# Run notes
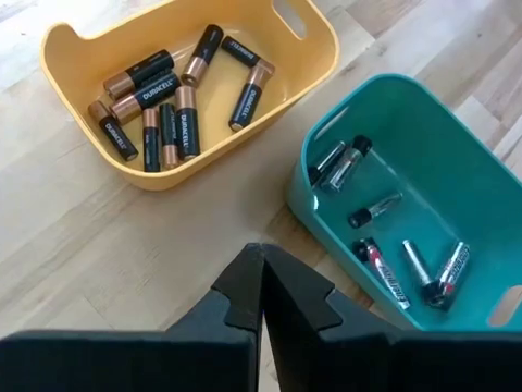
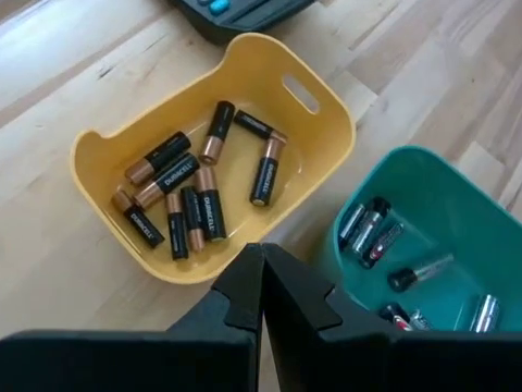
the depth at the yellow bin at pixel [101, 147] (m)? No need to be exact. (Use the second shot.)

0.20

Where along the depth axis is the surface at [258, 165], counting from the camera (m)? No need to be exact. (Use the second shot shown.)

0.26

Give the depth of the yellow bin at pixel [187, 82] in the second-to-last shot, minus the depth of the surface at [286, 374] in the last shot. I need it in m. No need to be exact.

0.16

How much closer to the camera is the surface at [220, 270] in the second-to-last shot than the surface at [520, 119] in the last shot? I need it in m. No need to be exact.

0.13

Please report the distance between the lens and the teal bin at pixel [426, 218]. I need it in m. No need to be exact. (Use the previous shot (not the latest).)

0.27

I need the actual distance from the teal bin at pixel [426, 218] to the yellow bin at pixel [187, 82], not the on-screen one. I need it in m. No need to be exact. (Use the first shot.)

0.20

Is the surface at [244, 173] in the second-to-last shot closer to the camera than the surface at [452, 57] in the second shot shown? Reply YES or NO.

YES

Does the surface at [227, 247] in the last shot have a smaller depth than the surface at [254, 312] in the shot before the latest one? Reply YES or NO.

NO

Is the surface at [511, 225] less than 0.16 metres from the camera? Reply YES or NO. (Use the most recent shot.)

NO

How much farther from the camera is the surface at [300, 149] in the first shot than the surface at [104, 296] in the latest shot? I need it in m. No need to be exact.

0.05

